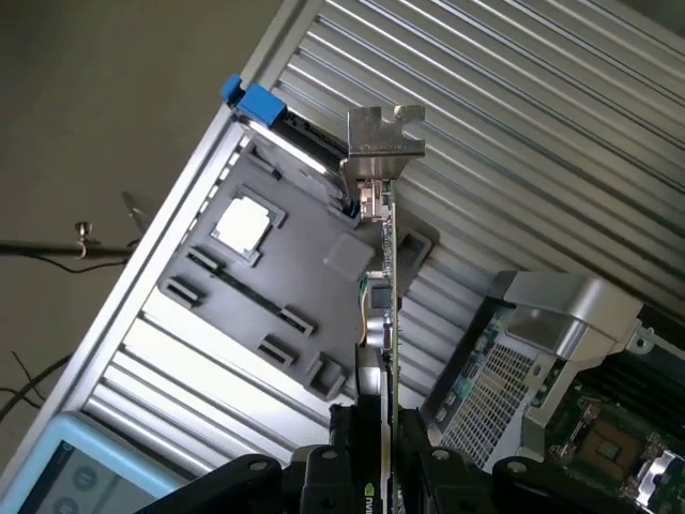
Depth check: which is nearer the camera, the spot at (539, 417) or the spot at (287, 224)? That would be the spot at (539, 417).
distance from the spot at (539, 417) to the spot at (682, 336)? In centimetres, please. 10.3 centimeters
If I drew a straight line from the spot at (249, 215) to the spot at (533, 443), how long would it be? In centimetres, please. Around 30.7 centimeters.
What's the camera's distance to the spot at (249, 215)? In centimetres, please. Approximately 41.7 centimeters.
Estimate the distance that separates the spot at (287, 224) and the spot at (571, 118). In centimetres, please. The distance is about 31.9 centimeters.
